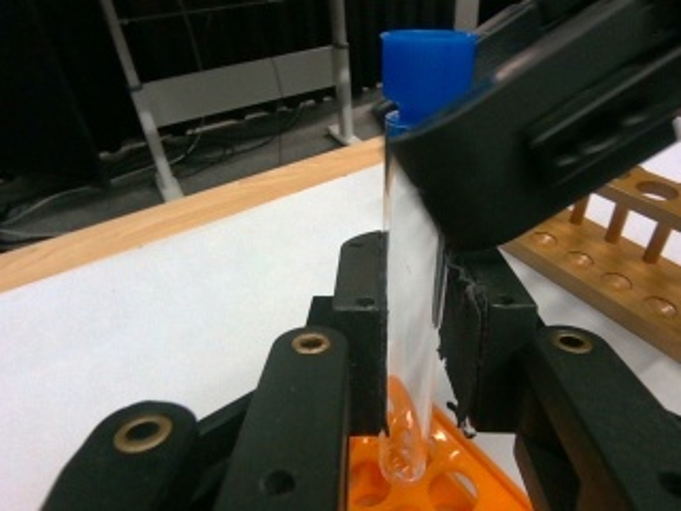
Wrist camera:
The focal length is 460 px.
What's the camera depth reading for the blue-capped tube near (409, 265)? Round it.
I'd estimate 8 centimetres.
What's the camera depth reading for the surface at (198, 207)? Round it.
I'd estimate 48 centimetres.
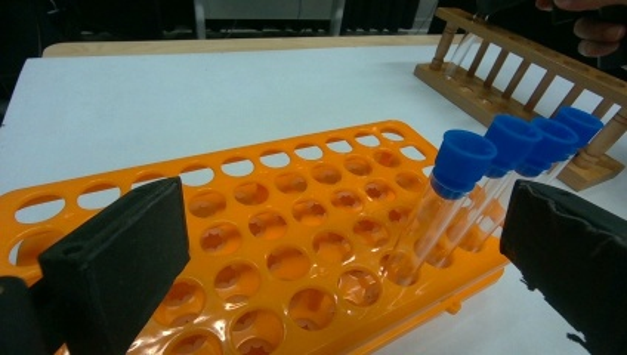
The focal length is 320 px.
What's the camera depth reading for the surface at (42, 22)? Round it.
I'd estimate 112 centimetres.
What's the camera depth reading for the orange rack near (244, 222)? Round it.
I'd estimate 15 centimetres.
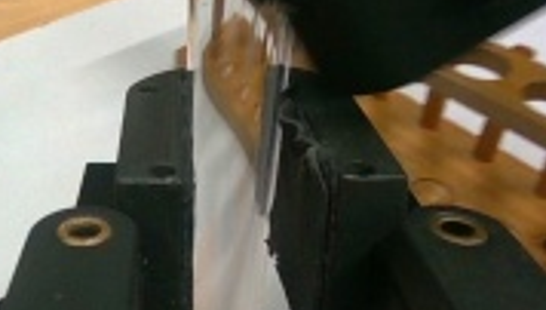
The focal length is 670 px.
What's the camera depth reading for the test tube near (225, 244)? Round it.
I'd estimate 9 centimetres.
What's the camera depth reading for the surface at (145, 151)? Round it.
I'd estimate 8 centimetres.
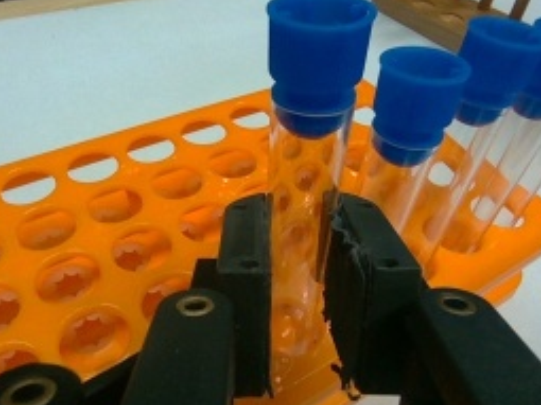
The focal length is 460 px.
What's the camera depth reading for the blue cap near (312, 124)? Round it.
I'd estimate 7 centimetres.
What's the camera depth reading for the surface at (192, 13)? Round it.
I'd estimate 39 centimetres.
